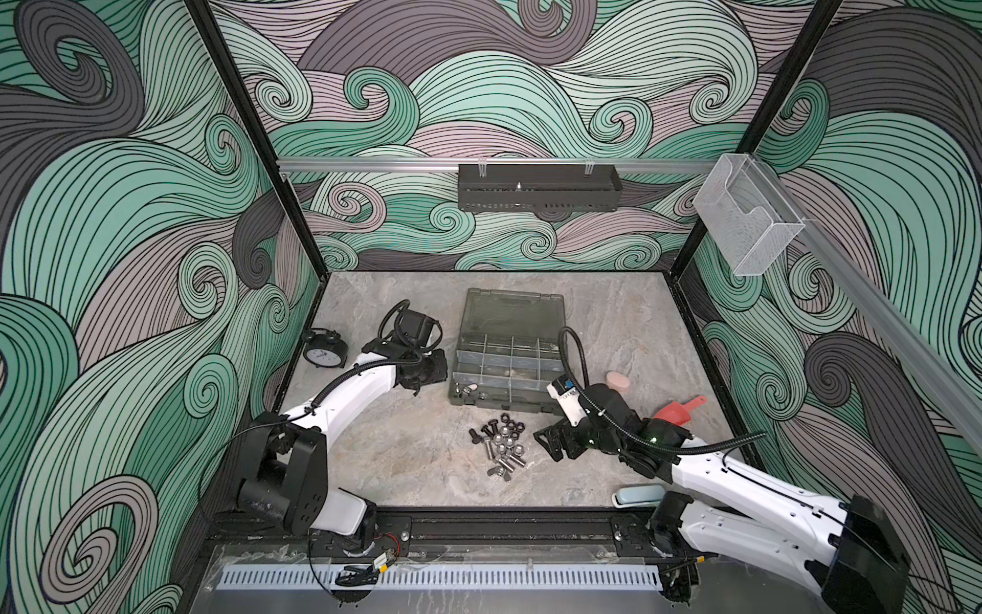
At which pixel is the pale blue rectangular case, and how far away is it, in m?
(629, 496), 0.763 m
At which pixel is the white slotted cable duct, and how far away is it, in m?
(608, 576), 0.713 m
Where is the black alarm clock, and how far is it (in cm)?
(325, 348), 93.8 cm
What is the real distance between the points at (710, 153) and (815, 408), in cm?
64.4
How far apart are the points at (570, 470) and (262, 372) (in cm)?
79.4
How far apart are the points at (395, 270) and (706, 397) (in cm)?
98.5
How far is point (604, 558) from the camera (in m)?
0.73
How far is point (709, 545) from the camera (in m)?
0.60
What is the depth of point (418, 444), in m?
0.88
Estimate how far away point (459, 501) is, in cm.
79.6
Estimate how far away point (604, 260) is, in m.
1.25
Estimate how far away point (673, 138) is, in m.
0.93
